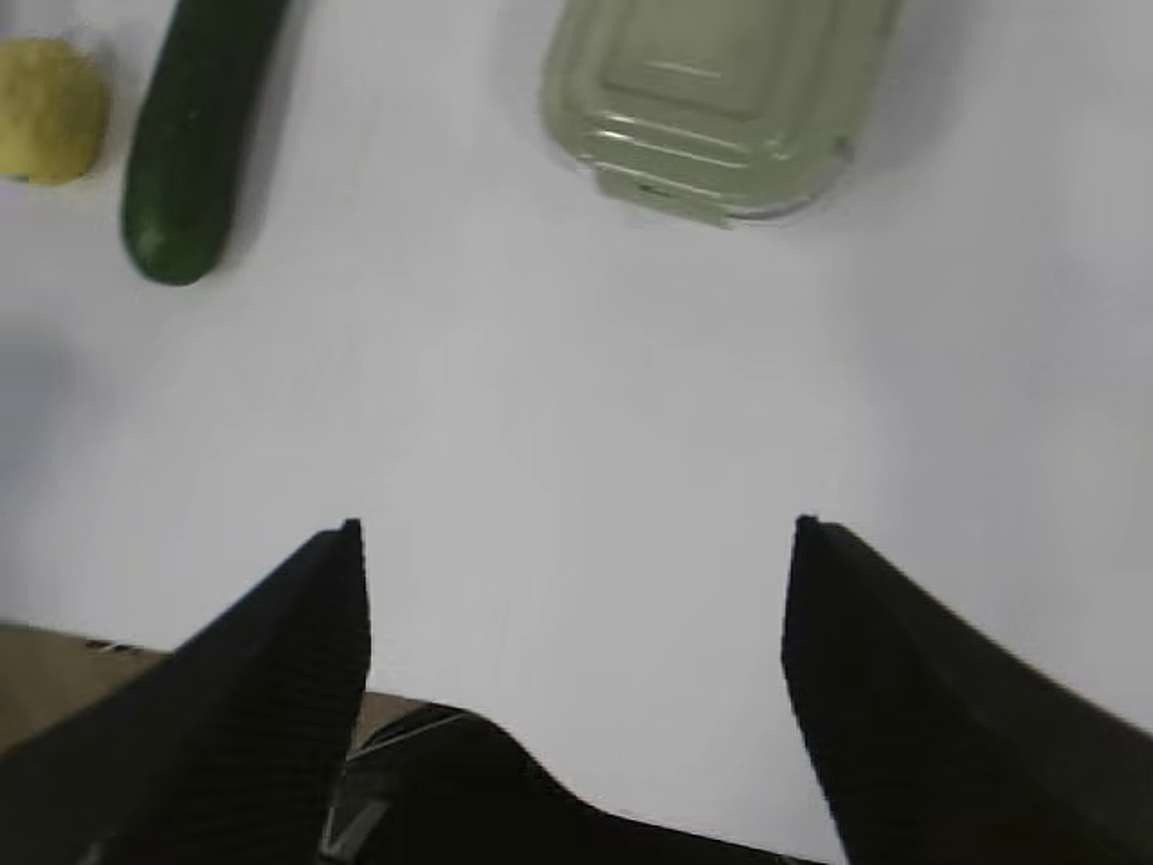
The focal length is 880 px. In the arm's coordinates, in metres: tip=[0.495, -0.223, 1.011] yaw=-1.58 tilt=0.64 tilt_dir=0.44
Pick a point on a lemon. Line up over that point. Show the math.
Lemon: pixel (54, 91)
Where the gripper would land: (738, 548)
Error right in the image ≈ -0.298 m
Error up in the image ≈ 0.205 m
Image right, in the arm's axes = (cos(yaw), sin(yaw)) = (cos(-1.58), sin(-1.58)) = (-0.009, -1.000)
Image up, in the arm's axes = (-sin(yaw), cos(yaw)) = (1.000, -0.009)
Move = error right × image right + error up × image up = -0.298 × (-0.009, -1.000) + 0.205 × (1.000, -0.009) = (0.208, 0.296) m
Target = tip + move = (0.495, -0.223) + (0.208, 0.296) = (0.703, 0.073) m
Length of the move = √(0.208² + 0.296²) = 0.362 m
Lined up before the move (within 0.02 m)? 0.362 ≥ 0.02, so no
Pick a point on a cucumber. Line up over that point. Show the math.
Cucumber: pixel (186, 157)
Where the gripper would land: (738, 548)
Error right in the image ≈ -0.222 m
Error up in the image ≈ 0.163 m
Image right, in the arm's axes = (cos(yaw), sin(yaw)) = (cos(-1.58), sin(-1.58)) = (-0.009, -1.000)
Image up, in the arm's axes = (-sin(yaw), cos(yaw)) = (1.000, -0.009)
Move = error right × image right + error up × image up = -0.222 × (-0.009, -1.000) + 0.163 × (1.000, -0.009) = (0.165, 0.221) m
Target = tip + move = (0.495, -0.223) + (0.165, 0.221) = (0.660, -0.002) m
Length of the move = √(0.165² + 0.221²) = 0.276 m
Lined up before the move (within 0.02 m)? 0.276 ≥ 0.02, so no
